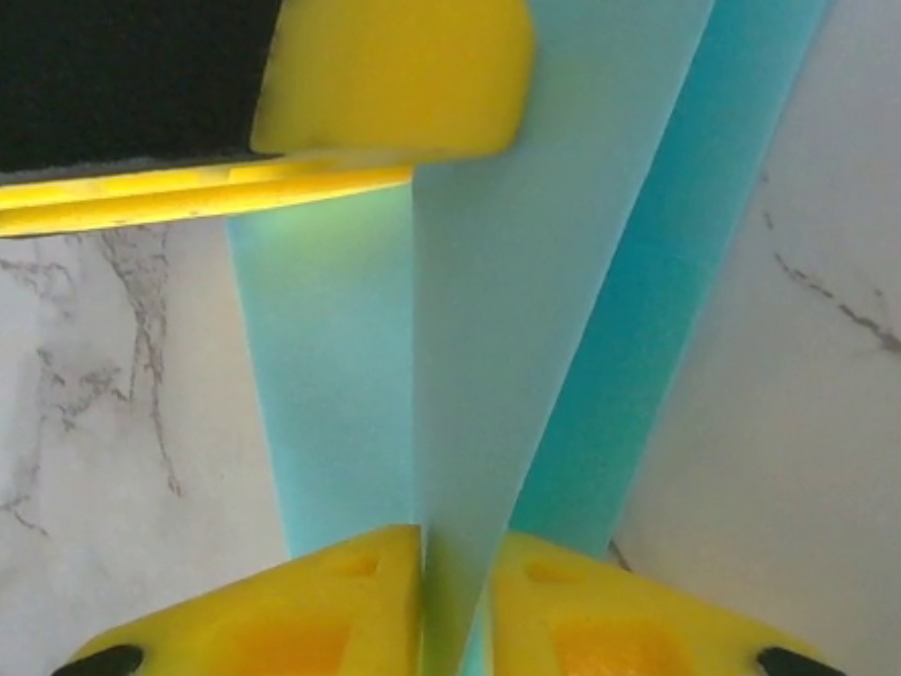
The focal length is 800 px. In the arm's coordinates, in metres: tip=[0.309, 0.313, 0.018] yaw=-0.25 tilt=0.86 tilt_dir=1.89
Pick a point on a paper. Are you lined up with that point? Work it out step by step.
Paper: at (571, 134)
Where the gripper would land if lowered vertically: (454, 569)
Offset right in the image ≈ 0.017 m
Offset up in the image ≈ 0.051 m
Image right, in the arm's axes = (cos(yaw), sin(yaw)) = (cos(-0.25), sin(-0.25)) = (0.969, -0.247)
Image up, in the arm's axes = (-sin(yaw), cos(yaw)) = (0.247, 0.969)
Move = offset right · image right + offset up · image up = 0.017 · (0.969, -0.247) + 0.051 · (0.247, 0.969) = (0.029, 0.045) m
Goal = tip + move = (0.309, 0.313) + (0.029, 0.045) = (0.338, 0.358) m
Length of the move = √(0.029² + 0.045²) = 0.054 m
Lined up (within 0.02 m)? 0.054 ≥ 0.02, so no
